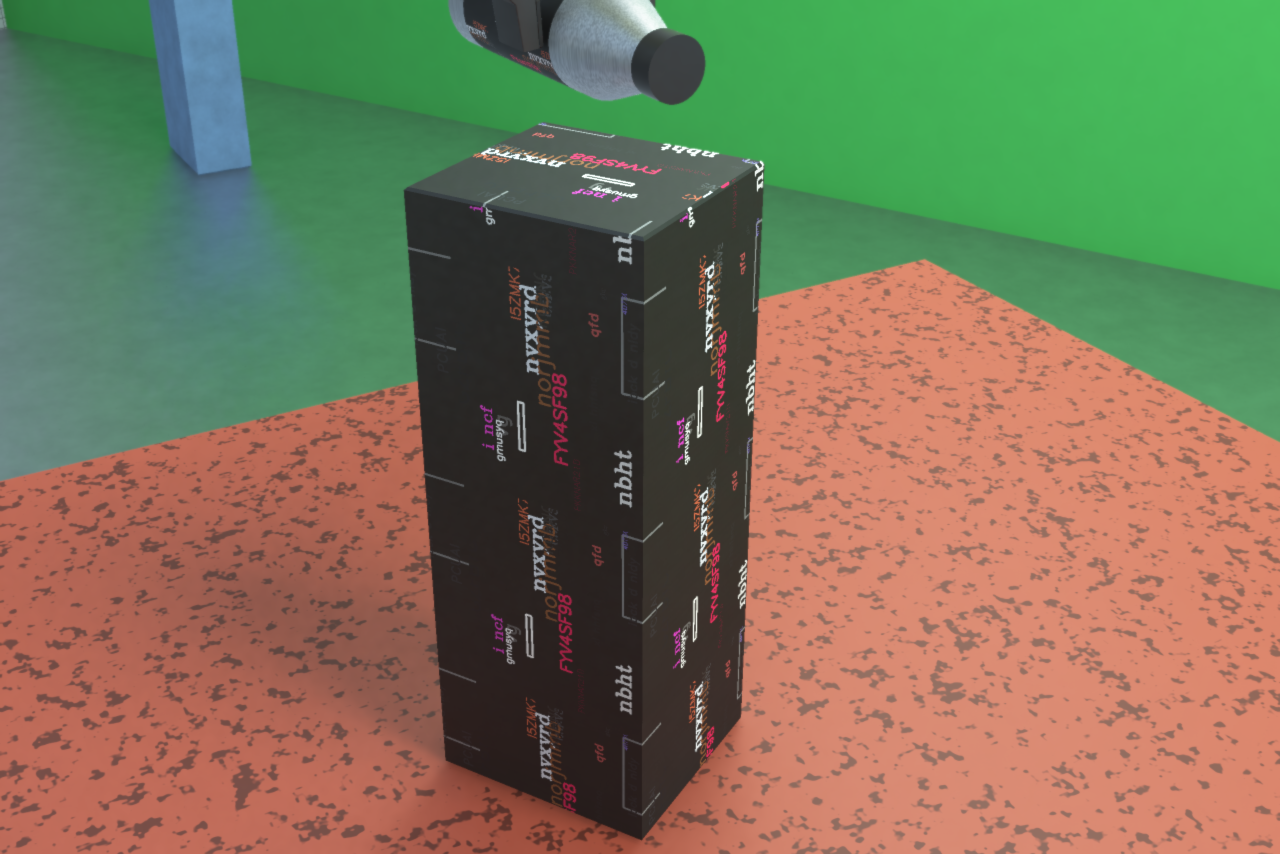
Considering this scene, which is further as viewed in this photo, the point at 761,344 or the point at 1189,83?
the point at 1189,83

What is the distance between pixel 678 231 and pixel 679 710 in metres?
0.158

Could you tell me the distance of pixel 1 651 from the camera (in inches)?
22.00

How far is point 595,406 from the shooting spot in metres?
0.411

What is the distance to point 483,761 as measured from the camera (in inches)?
19.55

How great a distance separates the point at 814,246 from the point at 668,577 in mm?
2526

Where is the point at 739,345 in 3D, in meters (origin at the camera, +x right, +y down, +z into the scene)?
(0.029, -0.024, 0.448)

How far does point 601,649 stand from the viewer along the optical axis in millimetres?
448

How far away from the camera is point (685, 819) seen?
19.03 inches

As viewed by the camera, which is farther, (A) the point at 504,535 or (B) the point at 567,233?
(A) the point at 504,535

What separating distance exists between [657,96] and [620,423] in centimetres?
28.6

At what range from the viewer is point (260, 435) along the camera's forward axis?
70.2 centimetres

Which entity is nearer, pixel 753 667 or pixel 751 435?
pixel 751 435

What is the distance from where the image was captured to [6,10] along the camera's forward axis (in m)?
4.323

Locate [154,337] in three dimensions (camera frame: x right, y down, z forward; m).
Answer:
(-0.801, -0.148, 2.558)

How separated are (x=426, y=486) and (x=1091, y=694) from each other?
9.69 inches

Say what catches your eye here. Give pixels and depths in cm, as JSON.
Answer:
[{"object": "bottle", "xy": [597, 47], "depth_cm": 67.1}]

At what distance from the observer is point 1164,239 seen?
2820 millimetres
